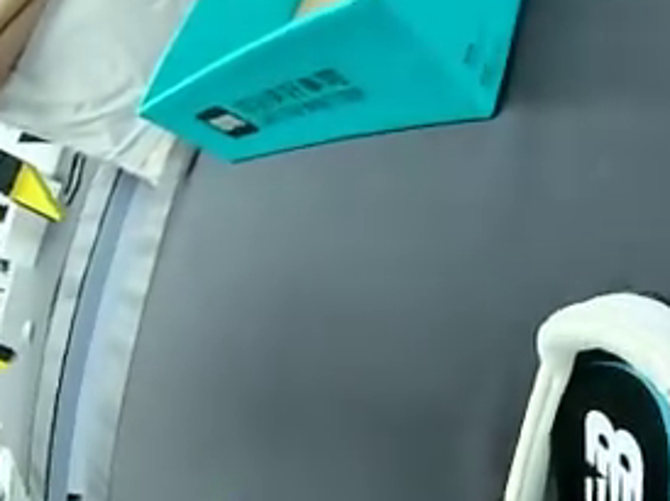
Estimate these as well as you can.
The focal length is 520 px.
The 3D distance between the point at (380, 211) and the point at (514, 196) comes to 11.6 cm.
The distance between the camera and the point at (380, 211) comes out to 40.1 cm.
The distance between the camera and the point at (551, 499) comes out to 17.4 cm.
